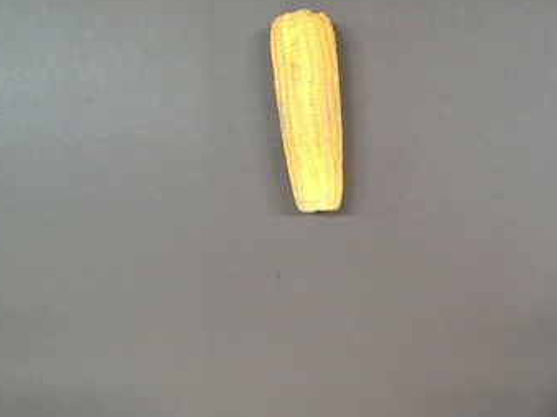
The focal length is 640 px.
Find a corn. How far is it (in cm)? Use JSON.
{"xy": [300, 35], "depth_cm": 48.1}
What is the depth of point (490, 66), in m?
0.530
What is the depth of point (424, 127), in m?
0.540
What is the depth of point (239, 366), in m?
0.582
